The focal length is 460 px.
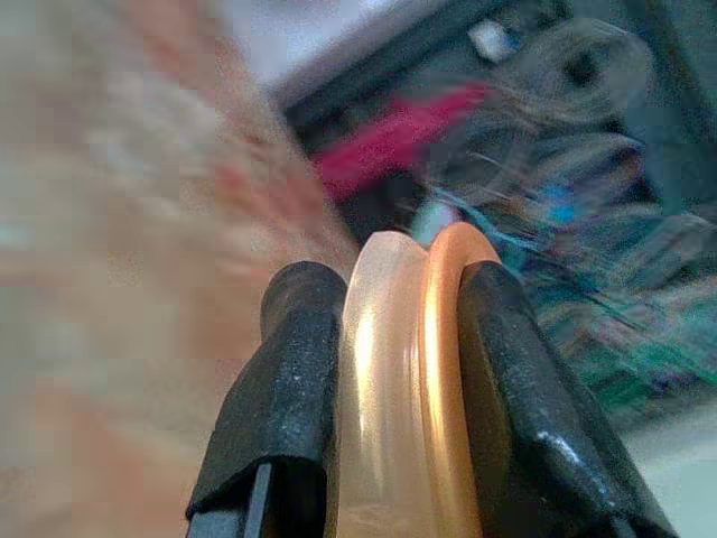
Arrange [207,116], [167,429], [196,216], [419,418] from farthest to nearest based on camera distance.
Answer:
[207,116] → [196,216] → [167,429] → [419,418]

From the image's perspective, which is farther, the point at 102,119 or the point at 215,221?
the point at 215,221

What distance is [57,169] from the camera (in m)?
0.195

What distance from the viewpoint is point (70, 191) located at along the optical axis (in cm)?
19.6

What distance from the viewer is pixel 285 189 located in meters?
0.445

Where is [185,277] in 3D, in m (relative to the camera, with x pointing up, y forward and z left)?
(-0.004, 0.243, 0.095)

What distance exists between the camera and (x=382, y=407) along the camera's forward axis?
0.072 metres

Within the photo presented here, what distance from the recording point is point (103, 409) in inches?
6.53

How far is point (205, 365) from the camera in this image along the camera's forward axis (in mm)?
228

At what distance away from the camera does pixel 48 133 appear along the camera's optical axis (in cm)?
20.0

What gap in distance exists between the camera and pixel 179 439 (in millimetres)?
191

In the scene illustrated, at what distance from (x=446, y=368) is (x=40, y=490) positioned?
0.137 metres

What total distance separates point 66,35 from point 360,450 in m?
0.275

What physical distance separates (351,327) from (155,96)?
0.278 metres

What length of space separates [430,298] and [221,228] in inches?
9.63

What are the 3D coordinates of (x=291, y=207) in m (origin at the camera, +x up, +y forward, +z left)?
(0.060, 0.443, 0.068)

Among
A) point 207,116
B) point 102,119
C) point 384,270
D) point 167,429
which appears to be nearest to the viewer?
point 384,270

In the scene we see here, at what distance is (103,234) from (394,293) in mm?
171

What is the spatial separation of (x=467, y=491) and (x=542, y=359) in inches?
0.86

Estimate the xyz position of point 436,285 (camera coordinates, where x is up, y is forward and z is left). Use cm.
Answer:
(-0.3, 8.5, -1.4)

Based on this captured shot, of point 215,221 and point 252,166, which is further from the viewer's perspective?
point 252,166

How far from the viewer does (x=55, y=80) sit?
21.8 centimetres

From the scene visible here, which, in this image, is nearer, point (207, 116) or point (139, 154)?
point (139, 154)
